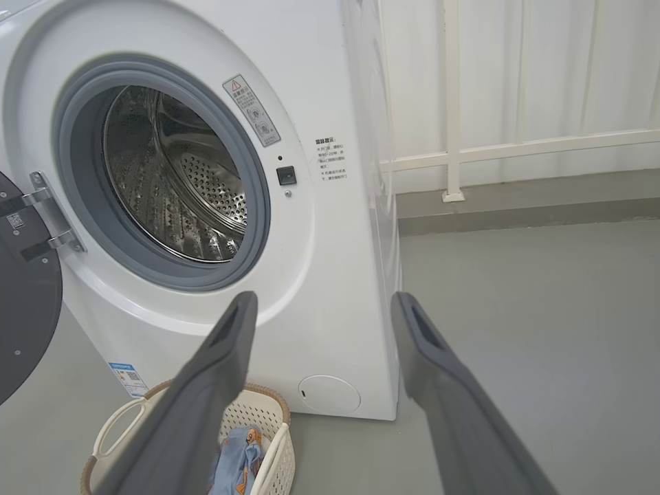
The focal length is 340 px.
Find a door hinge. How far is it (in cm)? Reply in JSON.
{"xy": [40, 198], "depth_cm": 46.2}
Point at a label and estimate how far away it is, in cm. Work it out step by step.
Location: (241, 93)
Edge pixels: (231, 79), (274, 143)
Span in pixels = √((274 − 231)² + (143 − 79)²) = 77 px
Physical span ≈ 7.7 cm
Distance = focal length × physical span ÷ span in pixels = 340 × 7.7 ÷ 77 = 34.0 cm
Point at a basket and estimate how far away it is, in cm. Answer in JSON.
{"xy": [260, 408], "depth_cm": 52.0}
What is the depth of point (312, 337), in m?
0.477
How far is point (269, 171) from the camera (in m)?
0.386
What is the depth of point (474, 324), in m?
0.711
